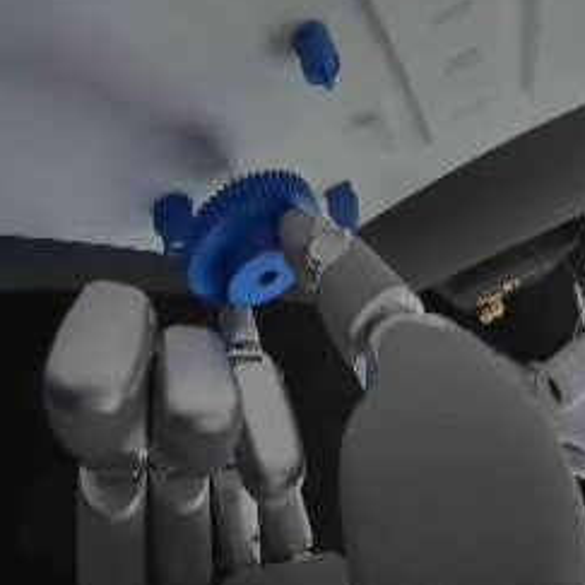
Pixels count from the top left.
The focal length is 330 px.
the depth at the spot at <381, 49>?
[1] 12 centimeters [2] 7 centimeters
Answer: [1] 12 centimeters
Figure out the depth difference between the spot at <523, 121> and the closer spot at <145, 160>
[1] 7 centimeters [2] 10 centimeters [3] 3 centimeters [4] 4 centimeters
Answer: [4] 4 centimeters
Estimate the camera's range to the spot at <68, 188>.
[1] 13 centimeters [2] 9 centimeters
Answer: [1] 13 centimeters
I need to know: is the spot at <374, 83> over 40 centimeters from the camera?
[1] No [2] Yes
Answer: [1] No
